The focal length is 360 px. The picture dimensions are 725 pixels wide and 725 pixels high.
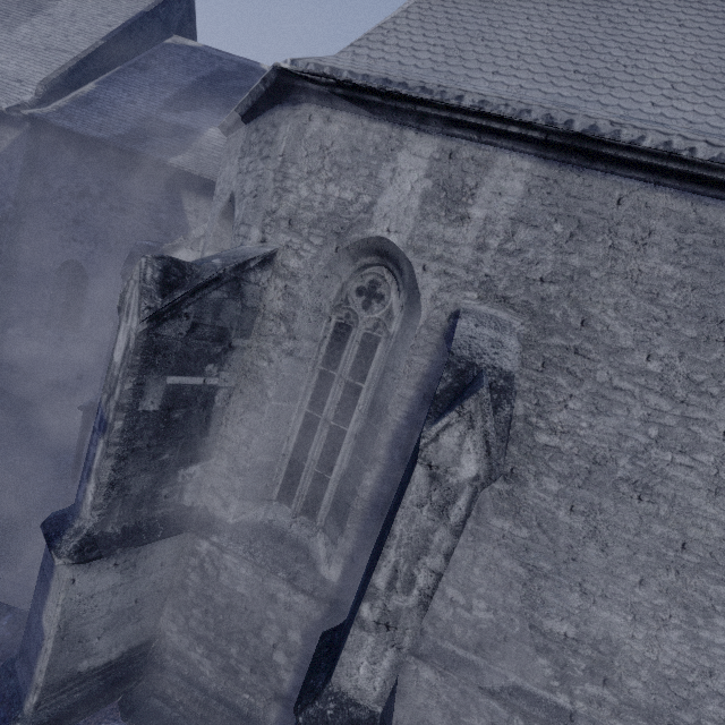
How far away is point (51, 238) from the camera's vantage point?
9562 mm

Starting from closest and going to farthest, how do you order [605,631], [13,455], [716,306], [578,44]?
[716,306]
[605,631]
[578,44]
[13,455]

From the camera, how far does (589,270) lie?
3.43 meters

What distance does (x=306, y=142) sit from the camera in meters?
4.02

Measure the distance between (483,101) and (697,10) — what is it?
13.3ft

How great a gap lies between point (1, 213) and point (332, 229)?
10246mm

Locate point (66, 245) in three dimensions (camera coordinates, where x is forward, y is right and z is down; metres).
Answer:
(9.55, -7.81, -3.09)

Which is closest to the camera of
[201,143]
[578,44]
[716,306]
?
[716,306]

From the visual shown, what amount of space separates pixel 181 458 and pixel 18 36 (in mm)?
13624

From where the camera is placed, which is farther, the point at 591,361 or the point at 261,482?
the point at 261,482

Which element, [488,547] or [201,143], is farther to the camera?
[201,143]

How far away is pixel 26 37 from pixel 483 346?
49.4ft

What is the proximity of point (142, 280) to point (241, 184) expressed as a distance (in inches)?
87.4

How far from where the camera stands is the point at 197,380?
4020 mm

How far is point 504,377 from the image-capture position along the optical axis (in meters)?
3.08

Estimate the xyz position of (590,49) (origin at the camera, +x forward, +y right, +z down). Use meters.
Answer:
(4.23, 2.67, -3.66)

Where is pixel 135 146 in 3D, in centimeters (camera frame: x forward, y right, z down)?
(864, -541, -514)

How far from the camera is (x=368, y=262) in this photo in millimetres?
4188

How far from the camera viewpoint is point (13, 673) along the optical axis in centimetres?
419

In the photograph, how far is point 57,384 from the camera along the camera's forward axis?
398 inches

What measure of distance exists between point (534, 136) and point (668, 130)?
1148mm

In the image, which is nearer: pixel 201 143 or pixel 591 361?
pixel 591 361

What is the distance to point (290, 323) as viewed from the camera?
4.23 m
